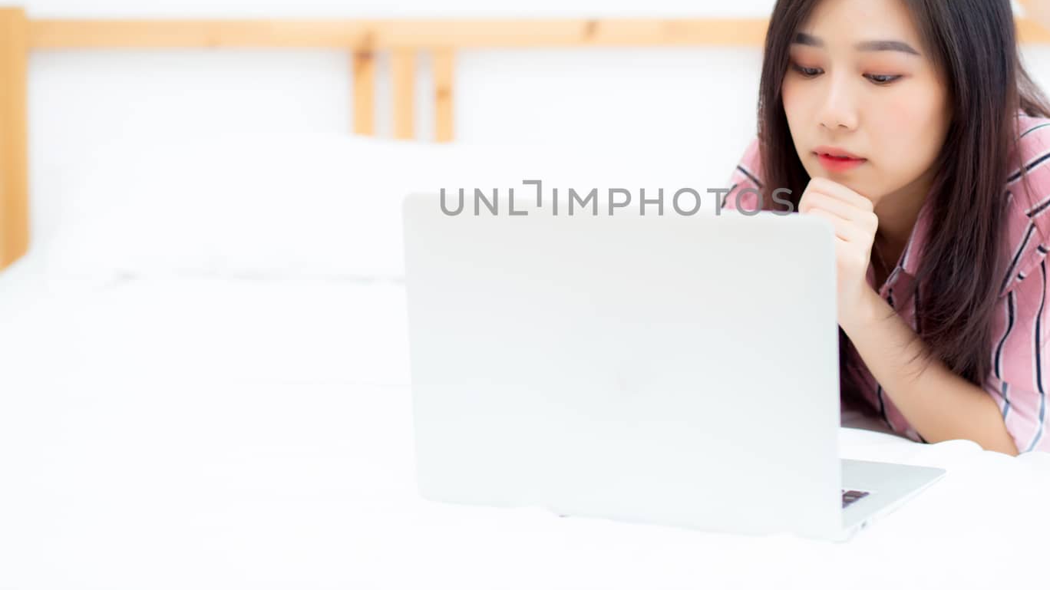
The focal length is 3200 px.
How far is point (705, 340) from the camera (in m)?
2.192
